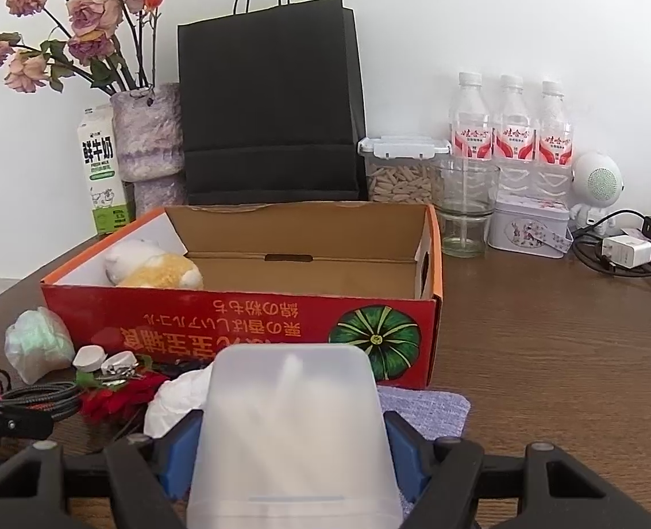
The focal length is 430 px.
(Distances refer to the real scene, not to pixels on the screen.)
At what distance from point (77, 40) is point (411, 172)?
1.621ft

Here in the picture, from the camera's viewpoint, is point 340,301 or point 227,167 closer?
point 340,301

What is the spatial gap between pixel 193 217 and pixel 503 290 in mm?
374

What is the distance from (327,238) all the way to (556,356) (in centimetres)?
28.2

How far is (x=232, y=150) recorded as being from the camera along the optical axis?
0.587 meters

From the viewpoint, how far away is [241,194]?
60.7 cm

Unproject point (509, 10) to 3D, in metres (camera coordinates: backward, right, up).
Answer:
(-0.515, 0.277, 0.387)

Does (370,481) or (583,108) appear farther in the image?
(583,108)

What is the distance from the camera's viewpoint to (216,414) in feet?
0.359

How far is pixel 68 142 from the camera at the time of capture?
0.769m

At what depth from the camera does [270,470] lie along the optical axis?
95mm

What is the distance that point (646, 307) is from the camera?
372 mm

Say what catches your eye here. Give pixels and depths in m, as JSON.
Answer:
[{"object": "box", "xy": [237, 322], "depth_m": 0.283}, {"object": "translucent white plastic container", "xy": [294, 437], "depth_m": 0.104}, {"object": "toy", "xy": [153, 265], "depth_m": 0.361}]

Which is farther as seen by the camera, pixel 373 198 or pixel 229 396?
pixel 373 198

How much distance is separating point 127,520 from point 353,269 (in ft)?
1.405

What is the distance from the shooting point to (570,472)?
0.071m

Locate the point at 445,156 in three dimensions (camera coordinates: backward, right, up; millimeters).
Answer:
(-526, 155, 142)

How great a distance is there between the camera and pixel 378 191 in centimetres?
56.5
